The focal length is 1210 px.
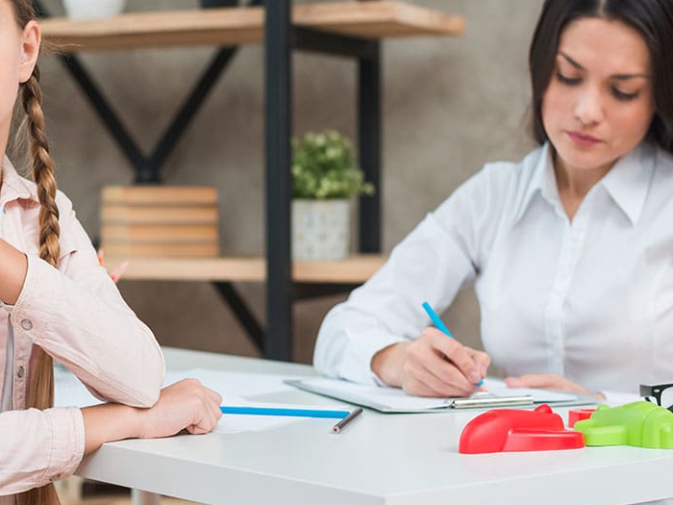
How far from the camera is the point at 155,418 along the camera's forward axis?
3.63 feet

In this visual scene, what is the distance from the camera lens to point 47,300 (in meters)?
1.05

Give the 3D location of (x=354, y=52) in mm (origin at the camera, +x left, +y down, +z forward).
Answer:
(-38, -424, 2570)

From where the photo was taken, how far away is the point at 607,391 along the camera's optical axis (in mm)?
1671

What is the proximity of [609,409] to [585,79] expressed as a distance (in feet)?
2.10

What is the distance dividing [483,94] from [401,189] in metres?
0.28

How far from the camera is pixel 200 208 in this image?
8.51 ft

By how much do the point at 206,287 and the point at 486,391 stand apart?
162 centimetres

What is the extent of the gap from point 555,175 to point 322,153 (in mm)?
781

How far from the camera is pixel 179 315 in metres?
2.98

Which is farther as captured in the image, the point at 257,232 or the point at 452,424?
the point at 257,232

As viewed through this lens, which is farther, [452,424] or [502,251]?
[502,251]

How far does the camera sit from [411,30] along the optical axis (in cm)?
245

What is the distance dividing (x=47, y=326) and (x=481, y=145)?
1.76m

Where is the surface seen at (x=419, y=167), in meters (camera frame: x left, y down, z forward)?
(-0.19, -0.19, 2.75)

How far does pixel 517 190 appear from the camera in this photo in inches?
71.1

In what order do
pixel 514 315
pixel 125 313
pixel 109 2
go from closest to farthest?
pixel 125 313, pixel 514 315, pixel 109 2

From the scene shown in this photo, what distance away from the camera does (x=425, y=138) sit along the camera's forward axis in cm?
274

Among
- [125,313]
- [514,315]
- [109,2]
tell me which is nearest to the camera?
[125,313]

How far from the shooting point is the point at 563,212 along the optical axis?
68.3 inches

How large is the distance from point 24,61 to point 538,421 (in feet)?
1.97

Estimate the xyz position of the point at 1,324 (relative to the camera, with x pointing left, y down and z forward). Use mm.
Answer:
(312, 67, 1114)

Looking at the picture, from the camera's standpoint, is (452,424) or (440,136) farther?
(440,136)
